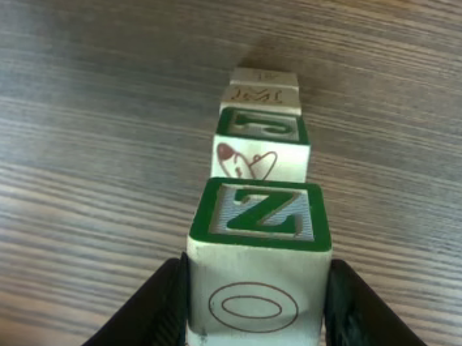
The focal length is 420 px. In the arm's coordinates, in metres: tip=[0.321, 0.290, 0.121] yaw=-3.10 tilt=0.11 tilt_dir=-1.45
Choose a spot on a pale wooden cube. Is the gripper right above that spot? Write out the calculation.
Pale wooden cube: at (259, 235)
Where the gripper would land: (256, 280)
Gap right in the image ≈ 0.000 m
Gap up in the image ≈ 0.012 m
Image right, in the arm's axes = (cos(yaw), sin(yaw)) = (cos(-3.10), sin(-3.10)) = (-0.999, -0.042)
Image up, in the arm's axes = (-sin(yaw), cos(yaw)) = (0.042, -0.999)
Move = gap right · image right + gap up · image up = 0.000 · (-0.999, -0.042) + 0.012 · (0.042, -0.999) = (0.001, -0.012) m
New position = tip + move = (0.321, 0.290) + (0.001, -0.012) = (0.322, 0.278) m
Distance to move = √(0.001² + (-0.012)²) = 0.012 m
Lined up (within 0.02 m)? 0.012 < 0.02, so yes
